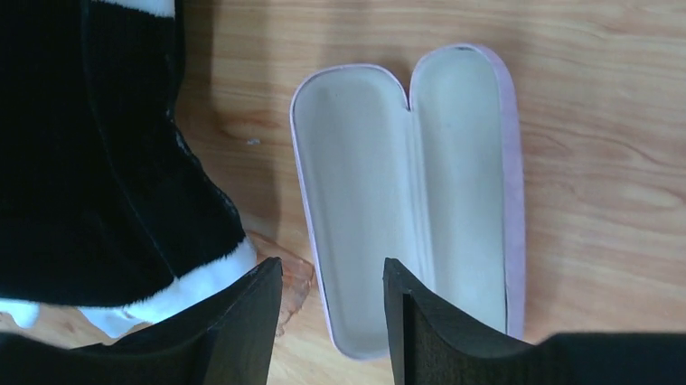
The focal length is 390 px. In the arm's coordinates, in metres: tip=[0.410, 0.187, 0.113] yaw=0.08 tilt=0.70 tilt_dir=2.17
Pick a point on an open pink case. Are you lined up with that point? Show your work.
Open pink case: at (410, 200)
Going straight down, the gripper lands at: (389, 216)
Error right in the image ≈ 0.010 m
Error up in the image ≈ 0.010 m
Image right, in the arm's axes = (cos(yaw), sin(yaw)) = (cos(0.08), sin(0.08)) = (0.997, 0.080)
Image up, in the arm's axes = (-sin(yaw), cos(yaw)) = (-0.080, 0.997)
Move = error right × image right + error up × image up = 0.010 × (0.997, 0.080) + 0.010 × (-0.080, 0.997) = (0.009, 0.011) m
New position = tip + move = (0.410, 0.187) + (0.009, 0.011) = (0.419, 0.198) m
Length of the move = √(0.009² + 0.011²) = 0.014 m
Lined up (within 0.02 m)? 0.014 < 0.02, so yes
